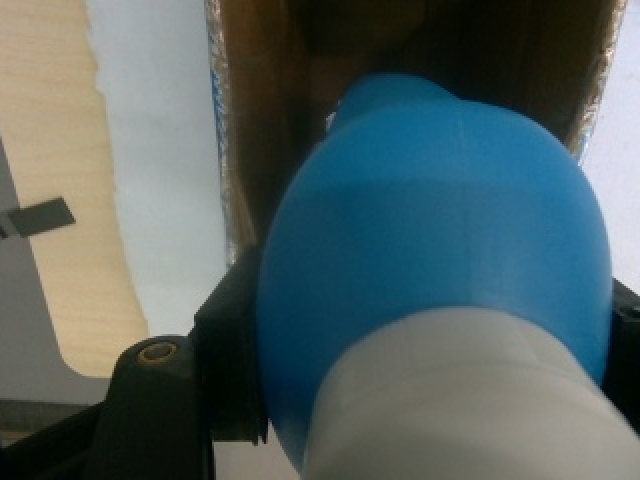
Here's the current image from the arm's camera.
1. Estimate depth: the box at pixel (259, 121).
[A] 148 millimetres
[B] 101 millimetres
[A]
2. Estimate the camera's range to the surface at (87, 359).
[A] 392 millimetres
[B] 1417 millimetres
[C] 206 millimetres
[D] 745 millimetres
[A]
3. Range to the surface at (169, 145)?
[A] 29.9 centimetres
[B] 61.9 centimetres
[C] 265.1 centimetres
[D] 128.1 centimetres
[A]
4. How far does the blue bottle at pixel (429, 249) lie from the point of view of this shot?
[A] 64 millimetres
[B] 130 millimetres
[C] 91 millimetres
[A]
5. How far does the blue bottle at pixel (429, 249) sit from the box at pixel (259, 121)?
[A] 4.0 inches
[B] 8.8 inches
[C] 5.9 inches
[A]
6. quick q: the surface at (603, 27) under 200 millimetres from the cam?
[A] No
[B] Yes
[B]
